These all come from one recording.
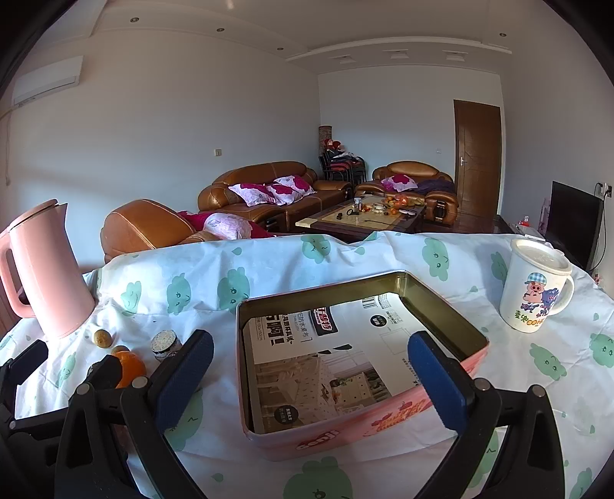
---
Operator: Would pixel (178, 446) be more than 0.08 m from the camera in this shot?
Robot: yep
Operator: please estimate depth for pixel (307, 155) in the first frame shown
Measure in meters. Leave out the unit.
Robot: 3.96
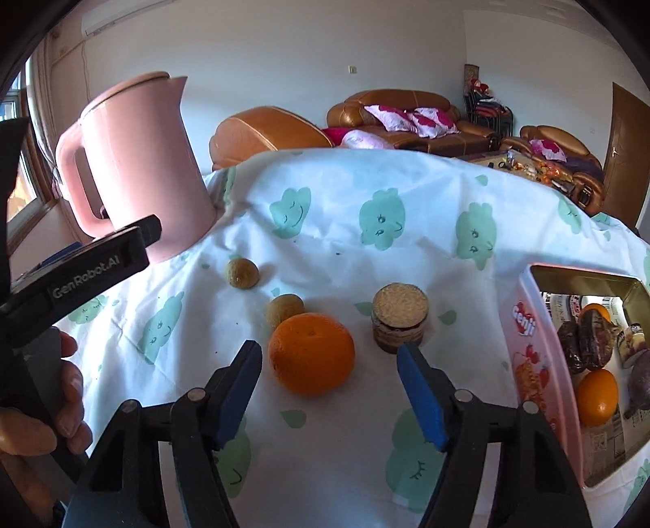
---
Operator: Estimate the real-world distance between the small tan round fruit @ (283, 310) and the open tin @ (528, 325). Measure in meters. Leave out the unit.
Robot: 0.15
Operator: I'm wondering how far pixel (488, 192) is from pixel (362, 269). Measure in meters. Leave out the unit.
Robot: 0.14
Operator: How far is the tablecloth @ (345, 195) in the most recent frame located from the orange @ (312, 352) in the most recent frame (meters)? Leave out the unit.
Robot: 0.17
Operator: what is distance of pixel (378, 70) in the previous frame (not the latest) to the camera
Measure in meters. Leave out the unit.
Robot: 3.12
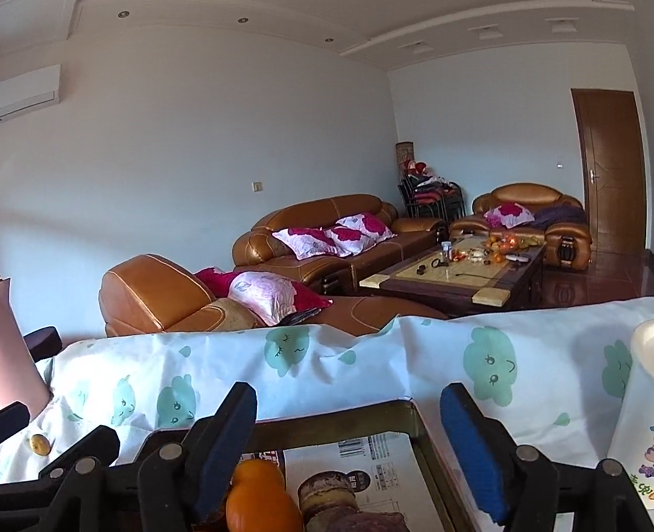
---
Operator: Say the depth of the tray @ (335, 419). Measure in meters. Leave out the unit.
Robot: 0.20
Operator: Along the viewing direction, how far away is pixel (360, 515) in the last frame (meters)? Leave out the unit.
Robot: 0.11
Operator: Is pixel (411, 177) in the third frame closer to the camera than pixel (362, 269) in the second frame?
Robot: nope
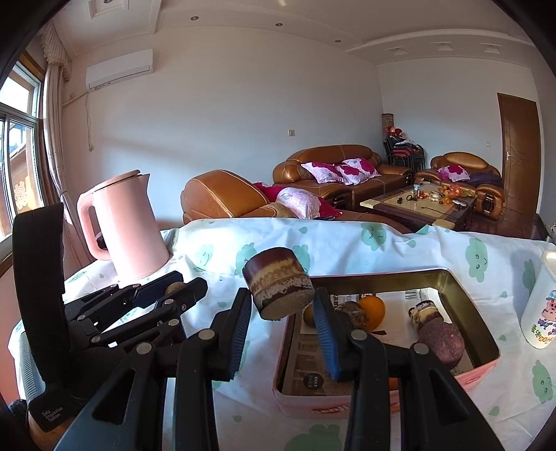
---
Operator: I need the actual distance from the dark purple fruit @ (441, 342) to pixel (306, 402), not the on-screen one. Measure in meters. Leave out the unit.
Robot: 0.12
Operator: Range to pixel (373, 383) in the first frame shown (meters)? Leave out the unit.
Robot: 0.18
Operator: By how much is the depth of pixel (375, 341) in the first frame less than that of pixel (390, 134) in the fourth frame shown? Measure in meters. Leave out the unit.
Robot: 3.09
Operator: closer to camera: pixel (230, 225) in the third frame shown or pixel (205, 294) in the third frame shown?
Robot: pixel (205, 294) in the third frame shown
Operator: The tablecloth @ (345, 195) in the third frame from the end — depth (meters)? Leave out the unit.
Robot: 0.24
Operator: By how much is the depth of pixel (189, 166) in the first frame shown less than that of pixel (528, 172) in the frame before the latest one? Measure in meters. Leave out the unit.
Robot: 1.09
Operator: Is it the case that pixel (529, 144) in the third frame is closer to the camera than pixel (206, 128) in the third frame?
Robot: nope
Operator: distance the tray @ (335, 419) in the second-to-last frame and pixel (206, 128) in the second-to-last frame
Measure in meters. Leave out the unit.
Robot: 2.84
